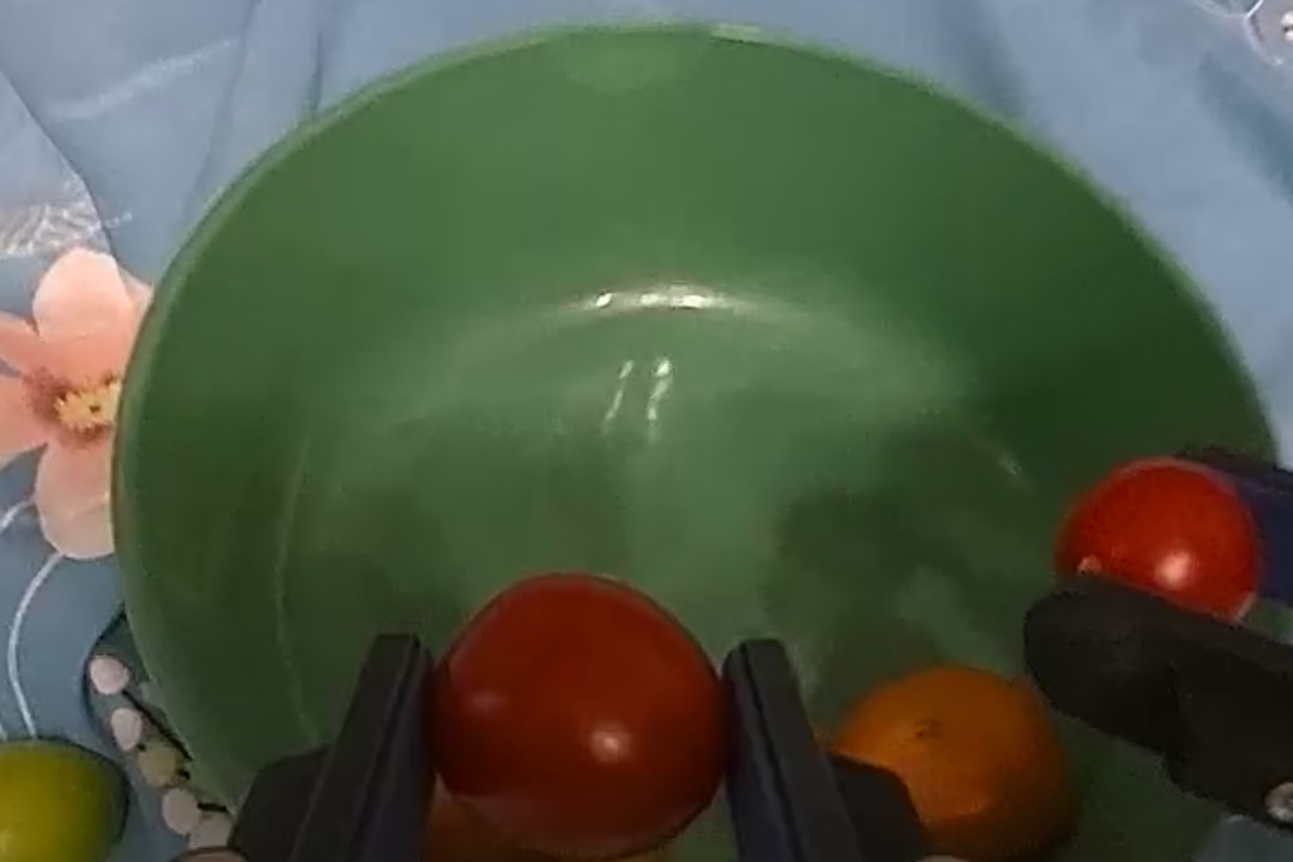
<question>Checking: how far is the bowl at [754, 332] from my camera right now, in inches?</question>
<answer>Estimated at 10.7 in.</answer>
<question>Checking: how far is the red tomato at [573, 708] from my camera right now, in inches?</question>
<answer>Estimated at 4.1 in.</answer>
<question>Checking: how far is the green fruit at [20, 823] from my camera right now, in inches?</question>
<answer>Estimated at 6.7 in.</answer>
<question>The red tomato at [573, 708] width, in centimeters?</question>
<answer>3.1 cm or so.</answer>
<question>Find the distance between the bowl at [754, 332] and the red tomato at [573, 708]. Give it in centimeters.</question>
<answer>Roughly 17.9 cm in a straight line.</answer>
